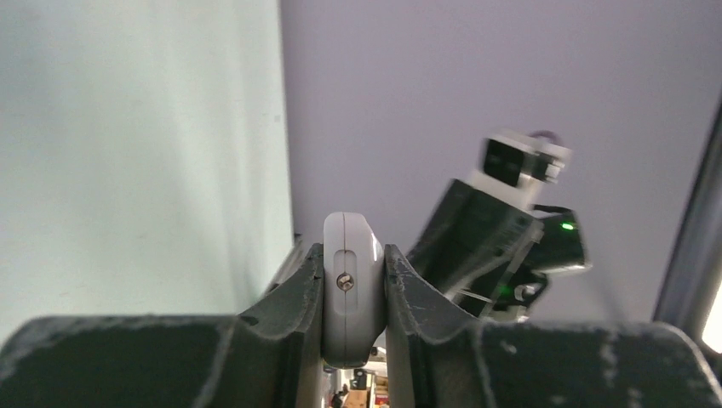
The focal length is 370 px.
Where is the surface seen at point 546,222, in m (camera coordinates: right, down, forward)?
(0.181, 0.018, 0.361)

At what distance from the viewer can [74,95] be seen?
27.3 centimetres

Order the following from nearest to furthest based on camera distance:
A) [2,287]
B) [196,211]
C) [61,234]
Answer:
1. [2,287]
2. [61,234]
3. [196,211]

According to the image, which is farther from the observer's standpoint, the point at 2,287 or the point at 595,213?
the point at 595,213

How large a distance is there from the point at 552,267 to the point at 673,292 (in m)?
1.11

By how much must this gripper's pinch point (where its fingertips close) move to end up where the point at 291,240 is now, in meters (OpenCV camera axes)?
(-0.171, 0.068, 0.729)

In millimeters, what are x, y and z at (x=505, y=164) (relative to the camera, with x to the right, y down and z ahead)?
(125, -35, 322)

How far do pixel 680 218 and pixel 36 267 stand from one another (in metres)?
1.17

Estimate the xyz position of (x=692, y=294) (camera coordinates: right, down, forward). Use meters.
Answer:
(1.018, 0.279, 1.122)

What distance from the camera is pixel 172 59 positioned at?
1.283ft

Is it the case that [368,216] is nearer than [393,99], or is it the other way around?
[393,99]

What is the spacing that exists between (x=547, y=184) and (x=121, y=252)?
2.803 feet

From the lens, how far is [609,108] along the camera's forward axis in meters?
0.80

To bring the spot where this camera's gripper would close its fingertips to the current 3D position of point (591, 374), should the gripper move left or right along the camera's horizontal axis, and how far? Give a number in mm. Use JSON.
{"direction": "right", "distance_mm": 21}

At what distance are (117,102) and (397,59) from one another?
1.973 ft

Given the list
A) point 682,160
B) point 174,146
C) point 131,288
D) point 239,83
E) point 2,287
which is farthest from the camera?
point 682,160

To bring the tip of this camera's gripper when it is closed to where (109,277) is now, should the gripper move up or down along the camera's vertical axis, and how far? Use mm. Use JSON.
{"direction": "down", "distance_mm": 44}

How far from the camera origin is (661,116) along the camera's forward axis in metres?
0.80

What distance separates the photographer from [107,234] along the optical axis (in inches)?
12.18

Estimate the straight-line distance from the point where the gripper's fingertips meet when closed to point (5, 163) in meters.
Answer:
0.24

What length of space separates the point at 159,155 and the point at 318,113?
0.50 m

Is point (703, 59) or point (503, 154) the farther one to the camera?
point (703, 59)

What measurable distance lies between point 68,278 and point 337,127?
64.3cm

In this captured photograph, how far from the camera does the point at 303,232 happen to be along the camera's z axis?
3.096 feet

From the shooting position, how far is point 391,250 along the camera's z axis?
13.1 centimetres

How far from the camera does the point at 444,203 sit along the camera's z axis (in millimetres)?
324

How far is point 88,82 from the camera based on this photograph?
0.931 feet
